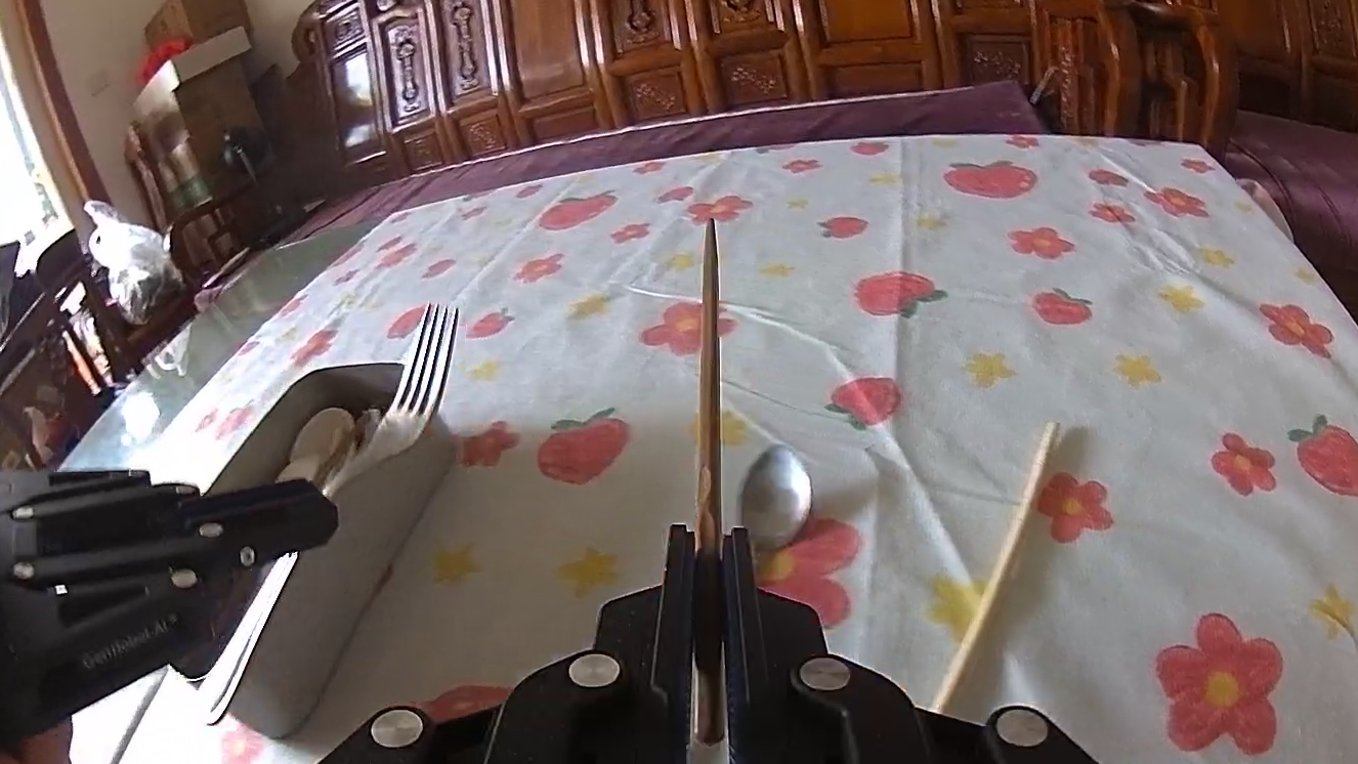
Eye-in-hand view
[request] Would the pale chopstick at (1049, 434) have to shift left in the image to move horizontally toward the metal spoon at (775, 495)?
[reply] yes
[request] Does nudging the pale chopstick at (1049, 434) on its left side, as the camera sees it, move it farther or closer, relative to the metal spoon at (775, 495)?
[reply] farther
